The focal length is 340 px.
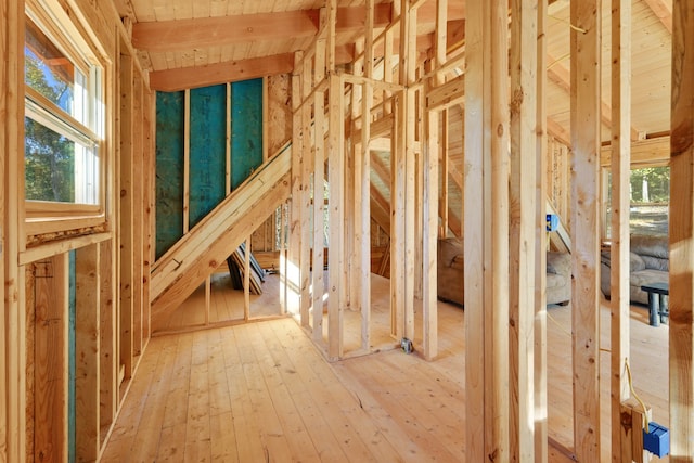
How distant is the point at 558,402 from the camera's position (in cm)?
231

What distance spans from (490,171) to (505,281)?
0.37 m

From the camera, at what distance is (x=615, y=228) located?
5.16 feet

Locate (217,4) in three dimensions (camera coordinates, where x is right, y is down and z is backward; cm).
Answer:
(-107, -188, -279)

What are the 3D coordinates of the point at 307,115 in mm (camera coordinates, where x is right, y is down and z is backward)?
(-449, -1316, -3811)

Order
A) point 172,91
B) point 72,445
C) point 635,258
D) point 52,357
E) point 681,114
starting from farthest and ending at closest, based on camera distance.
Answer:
point 635,258
point 172,91
point 72,445
point 52,357
point 681,114

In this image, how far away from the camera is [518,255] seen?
1.16 m

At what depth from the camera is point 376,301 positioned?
16.1 ft

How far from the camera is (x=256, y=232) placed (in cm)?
738

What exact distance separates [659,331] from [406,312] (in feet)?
9.40

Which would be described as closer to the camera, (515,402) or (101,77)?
(515,402)

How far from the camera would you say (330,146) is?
9.50 feet

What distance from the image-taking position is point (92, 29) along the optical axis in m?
1.69

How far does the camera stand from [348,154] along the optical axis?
552 cm

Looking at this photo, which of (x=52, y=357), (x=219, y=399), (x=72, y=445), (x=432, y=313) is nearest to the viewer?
(x=52, y=357)

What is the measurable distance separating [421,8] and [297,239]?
9.82ft

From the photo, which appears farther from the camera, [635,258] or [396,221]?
[635,258]

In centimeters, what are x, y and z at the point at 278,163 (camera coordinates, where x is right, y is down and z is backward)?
(-83, -82, -404)

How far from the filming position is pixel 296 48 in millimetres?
3791

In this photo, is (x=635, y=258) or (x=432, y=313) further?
(x=635, y=258)

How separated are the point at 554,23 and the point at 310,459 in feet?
16.3

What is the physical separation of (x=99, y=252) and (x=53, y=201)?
0.40 meters

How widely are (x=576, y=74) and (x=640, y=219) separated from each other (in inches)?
230
